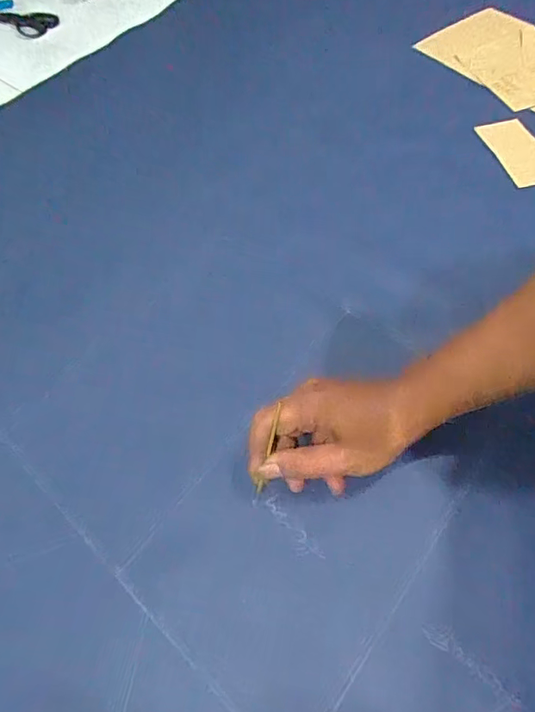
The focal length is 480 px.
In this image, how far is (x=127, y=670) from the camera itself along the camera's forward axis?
36.1 centimetres

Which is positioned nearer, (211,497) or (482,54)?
(211,497)

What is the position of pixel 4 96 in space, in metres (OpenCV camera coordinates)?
(-0.420, -0.417, 0.734)

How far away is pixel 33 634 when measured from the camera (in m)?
0.380

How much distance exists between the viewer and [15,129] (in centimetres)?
73.1

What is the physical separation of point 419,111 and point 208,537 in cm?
59.5

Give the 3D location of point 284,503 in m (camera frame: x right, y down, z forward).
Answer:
(0.015, 0.114, 0.404)

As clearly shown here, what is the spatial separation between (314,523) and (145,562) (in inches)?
5.21

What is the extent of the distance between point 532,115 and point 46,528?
715mm

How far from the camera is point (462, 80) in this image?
25.20 inches

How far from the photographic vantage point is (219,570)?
1.267 ft

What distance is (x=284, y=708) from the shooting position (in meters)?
0.345

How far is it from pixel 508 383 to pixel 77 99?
0.804 metres

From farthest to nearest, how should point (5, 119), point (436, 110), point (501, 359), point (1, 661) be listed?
point (5, 119) → point (436, 110) → point (1, 661) → point (501, 359)

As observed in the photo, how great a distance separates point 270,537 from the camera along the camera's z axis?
395 mm

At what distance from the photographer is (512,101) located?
1.986ft

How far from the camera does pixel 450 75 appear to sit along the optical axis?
645 mm

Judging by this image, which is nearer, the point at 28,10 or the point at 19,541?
the point at 19,541

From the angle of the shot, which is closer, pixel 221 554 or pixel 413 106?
pixel 221 554

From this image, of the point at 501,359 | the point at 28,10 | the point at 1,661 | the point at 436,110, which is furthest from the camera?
the point at 28,10

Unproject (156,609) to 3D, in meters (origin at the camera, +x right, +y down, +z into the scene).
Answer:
(-0.079, 0.179, 0.377)

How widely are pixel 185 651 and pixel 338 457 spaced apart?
0.169 m

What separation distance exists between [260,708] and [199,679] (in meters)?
0.044
